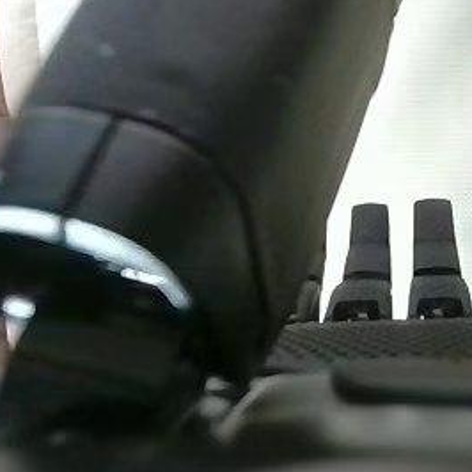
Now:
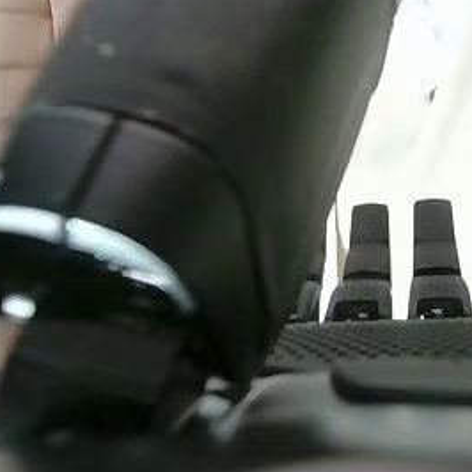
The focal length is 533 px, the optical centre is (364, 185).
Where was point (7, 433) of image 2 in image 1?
on the gripper
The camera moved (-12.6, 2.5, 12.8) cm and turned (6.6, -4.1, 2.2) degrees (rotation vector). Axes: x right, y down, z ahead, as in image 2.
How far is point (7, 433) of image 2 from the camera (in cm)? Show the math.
Match in image 1: it moves with the camera, so can't triangulate
Depth by eye: about 5.2 cm
